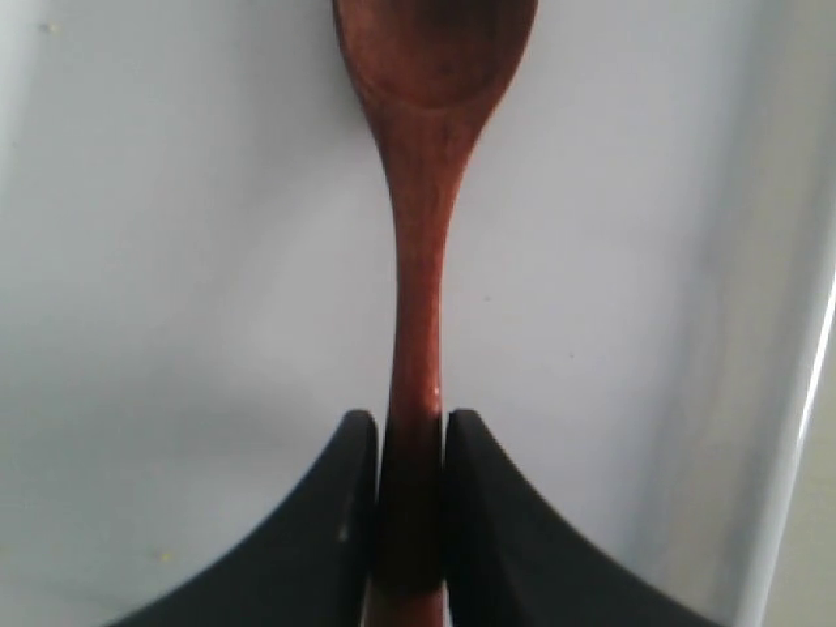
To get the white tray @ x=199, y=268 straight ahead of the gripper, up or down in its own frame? up
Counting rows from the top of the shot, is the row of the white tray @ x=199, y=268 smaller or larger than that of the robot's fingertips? smaller
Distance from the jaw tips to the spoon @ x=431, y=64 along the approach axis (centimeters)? 2.6 cm
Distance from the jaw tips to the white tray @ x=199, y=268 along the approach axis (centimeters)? 3.5 cm
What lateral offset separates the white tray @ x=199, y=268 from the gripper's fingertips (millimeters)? 47 mm to the left
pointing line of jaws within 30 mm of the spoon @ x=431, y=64 no
